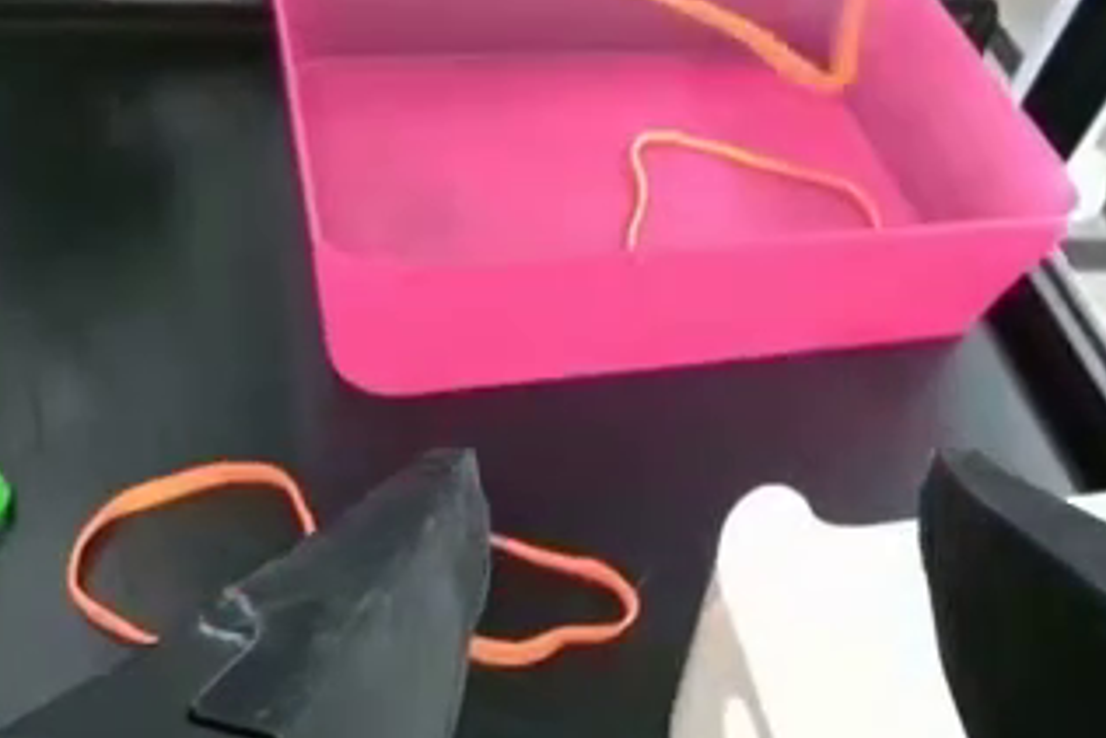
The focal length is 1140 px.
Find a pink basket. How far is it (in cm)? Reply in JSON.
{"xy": [484, 71], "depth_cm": 47.0}
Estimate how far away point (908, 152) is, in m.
0.46
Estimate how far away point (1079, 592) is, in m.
0.08
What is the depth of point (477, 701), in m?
0.29
